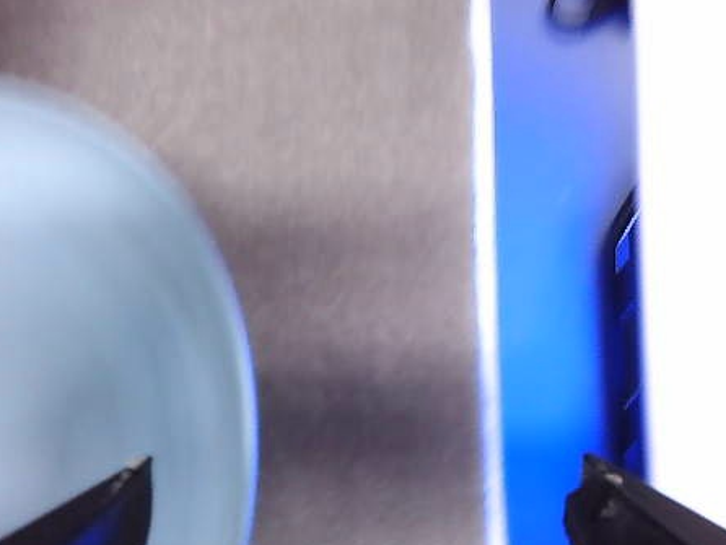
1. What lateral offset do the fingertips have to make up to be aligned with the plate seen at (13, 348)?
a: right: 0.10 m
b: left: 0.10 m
b
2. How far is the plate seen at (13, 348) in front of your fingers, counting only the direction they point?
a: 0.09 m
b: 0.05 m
a
